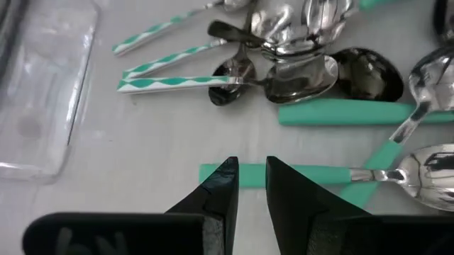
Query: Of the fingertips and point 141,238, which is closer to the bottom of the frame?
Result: point 141,238
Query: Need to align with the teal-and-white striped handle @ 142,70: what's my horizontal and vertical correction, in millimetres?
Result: 97 millimeters to the left, 33 millimeters up
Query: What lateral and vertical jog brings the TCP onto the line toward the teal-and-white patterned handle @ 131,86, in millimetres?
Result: 107 millimeters to the left, 18 millimeters up
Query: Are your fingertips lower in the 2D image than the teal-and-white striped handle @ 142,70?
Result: yes
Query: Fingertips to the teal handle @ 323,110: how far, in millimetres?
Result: 91 millimeters
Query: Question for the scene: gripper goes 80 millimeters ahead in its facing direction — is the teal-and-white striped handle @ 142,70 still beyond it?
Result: yes
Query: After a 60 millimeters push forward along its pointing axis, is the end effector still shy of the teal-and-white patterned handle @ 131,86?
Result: yes
